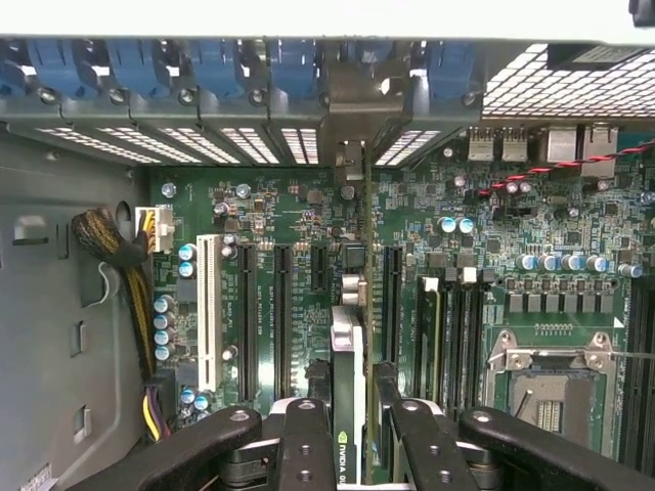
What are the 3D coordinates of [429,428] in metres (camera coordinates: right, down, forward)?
(0.024, 0.042, 0.095)

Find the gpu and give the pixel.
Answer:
[349, 342]

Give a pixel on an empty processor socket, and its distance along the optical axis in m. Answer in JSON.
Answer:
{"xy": [554, 378], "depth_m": 0.233}

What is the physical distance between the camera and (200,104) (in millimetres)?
117

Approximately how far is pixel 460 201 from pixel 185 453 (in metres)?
0.192

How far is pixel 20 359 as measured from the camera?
0.141 metres

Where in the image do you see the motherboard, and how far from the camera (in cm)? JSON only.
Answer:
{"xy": [277, 205], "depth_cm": 22.8}

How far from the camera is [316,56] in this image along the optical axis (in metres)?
0.109

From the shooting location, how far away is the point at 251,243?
8.98 inches

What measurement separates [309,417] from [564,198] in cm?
20.1

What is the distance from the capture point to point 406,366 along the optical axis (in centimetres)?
23.3

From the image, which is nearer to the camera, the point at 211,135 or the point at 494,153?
the point at 211,135

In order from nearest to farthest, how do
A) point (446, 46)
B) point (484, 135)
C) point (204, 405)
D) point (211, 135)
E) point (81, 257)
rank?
point (446, 46) → point (211, 135) → point (81, 257) → point (484, 135) → point (204, 405)

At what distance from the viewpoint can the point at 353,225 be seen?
229 mm

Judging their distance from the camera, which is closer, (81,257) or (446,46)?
(446,46)

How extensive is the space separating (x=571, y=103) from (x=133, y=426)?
269 mm

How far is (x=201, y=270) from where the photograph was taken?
8.59 inches

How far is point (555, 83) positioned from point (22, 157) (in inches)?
7.48

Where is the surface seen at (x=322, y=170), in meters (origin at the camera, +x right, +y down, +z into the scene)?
(-0.002, -0.045, 0.227)

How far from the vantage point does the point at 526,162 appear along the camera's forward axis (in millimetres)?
211
